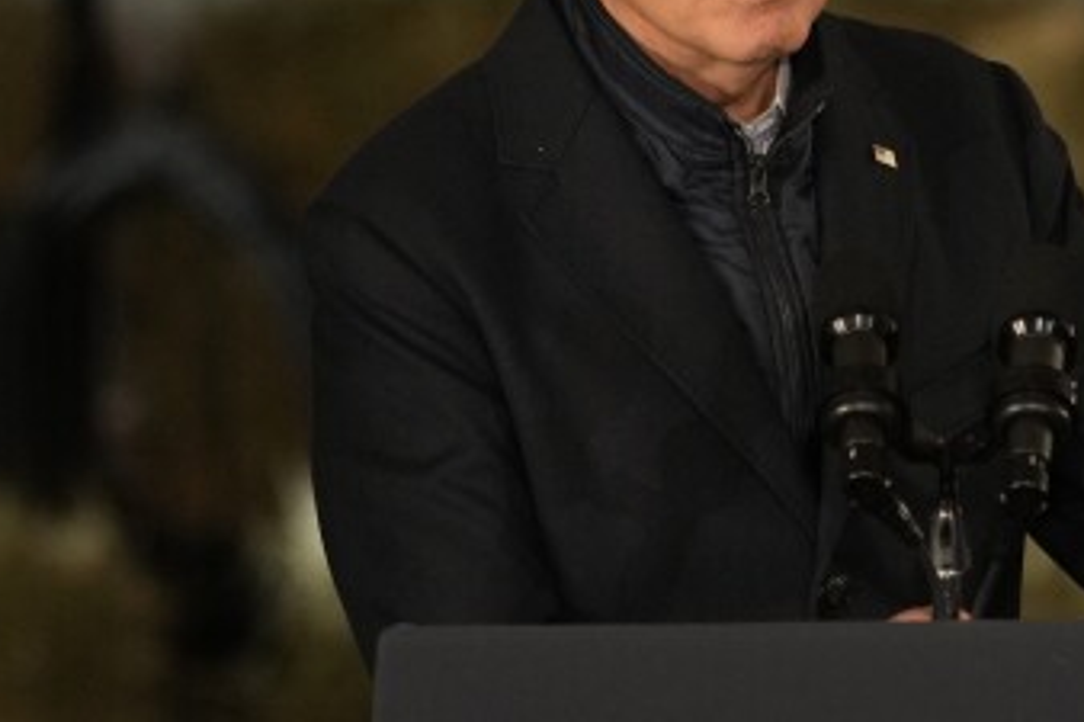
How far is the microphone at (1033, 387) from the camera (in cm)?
763.2
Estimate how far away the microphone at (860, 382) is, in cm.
760.8
